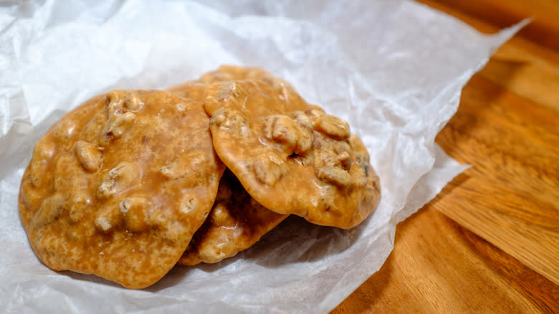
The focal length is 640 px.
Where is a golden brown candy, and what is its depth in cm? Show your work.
Location: (120, 186)
Opposite edges: (40, 258), (203, 112)
Size in the image = sqrt((203 - 40)^2 + (258 - 112)^2) = 219 px
True size ≈ 7.3 cm
Distance from the camera = focal length * true size / size in the image = 640 * 7.3 / 219 = 21.3 cm
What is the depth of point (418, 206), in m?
0.250
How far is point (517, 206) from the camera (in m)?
0.260
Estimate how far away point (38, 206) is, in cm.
22.2
